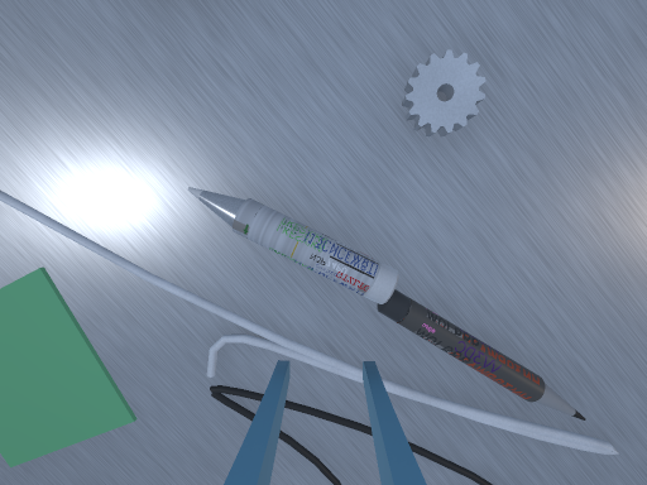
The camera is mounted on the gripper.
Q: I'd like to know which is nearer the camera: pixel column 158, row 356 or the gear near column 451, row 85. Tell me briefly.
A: The gear near column 451, row 85 is nearer the lens.
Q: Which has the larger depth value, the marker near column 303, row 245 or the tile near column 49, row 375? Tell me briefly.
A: Probably the tile.
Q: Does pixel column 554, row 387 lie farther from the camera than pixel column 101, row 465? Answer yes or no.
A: no
